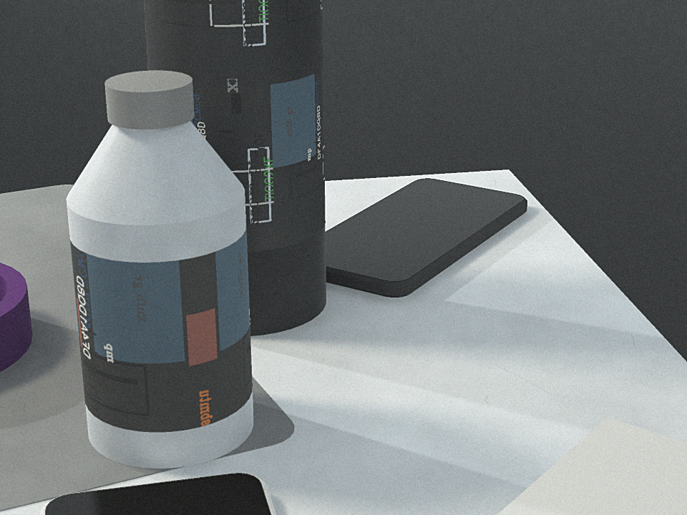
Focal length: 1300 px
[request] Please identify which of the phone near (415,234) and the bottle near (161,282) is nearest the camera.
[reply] bottle
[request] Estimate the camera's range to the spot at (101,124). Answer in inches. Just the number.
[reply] 127.8
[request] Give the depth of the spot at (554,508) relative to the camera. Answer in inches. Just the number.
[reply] 14.6
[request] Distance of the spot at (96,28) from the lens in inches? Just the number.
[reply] 168.9
